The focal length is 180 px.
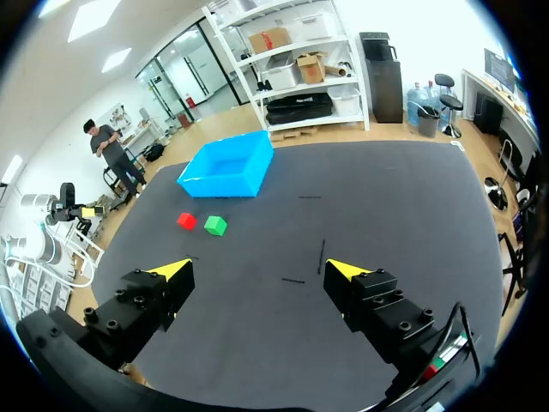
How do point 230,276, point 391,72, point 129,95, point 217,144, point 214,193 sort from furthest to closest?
point 129,95 > point 391,72 > point 217,144 > point 214,193 > point 230,276

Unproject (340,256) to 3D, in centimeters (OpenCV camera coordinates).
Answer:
(11.5, 8.5, 25.0)

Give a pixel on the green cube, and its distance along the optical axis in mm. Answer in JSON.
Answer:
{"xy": [215, 225], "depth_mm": 350}

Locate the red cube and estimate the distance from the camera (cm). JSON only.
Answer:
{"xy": [186, 221], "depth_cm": 40.3}

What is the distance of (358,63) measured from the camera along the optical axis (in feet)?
3.47

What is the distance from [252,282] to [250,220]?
0.13 meters

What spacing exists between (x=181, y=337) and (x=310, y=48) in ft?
7.31

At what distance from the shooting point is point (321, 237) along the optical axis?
283 millimetres

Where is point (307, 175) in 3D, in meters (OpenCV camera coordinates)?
(0.092, -0.054, 0.387)

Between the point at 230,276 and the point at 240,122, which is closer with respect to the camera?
the point at 230,276

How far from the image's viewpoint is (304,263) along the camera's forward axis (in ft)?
0.87

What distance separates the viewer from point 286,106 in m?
1.76

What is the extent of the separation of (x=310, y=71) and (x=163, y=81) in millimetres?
4072

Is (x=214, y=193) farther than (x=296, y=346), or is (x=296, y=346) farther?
(x=214, y=193)

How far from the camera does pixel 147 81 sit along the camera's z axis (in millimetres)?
3369

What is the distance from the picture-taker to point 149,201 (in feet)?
2.03

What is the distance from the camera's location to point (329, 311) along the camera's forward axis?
0.20 m

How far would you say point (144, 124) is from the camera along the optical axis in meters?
3.73

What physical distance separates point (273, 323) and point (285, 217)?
0.621 feet
